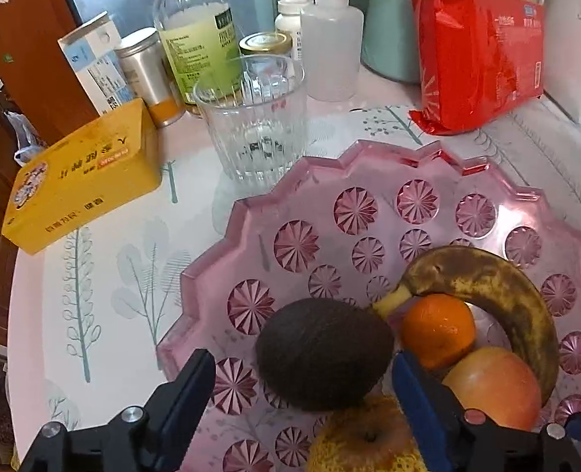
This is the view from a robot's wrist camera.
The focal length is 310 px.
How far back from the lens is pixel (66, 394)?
17.2 cm
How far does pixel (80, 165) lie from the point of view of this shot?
22.8 cm
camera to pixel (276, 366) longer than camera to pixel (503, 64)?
No
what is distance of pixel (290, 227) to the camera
17.2 cm
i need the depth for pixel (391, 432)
10.4 cm
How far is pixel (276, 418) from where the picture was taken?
14.0 cm
